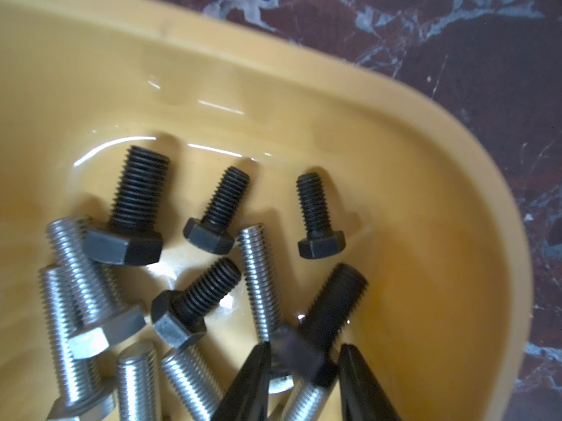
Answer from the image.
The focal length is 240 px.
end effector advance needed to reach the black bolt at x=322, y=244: 2cm
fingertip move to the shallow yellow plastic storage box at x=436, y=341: right 4cm / up 3cm / back 1cm
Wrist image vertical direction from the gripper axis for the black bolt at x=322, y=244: up
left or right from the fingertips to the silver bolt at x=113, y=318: left
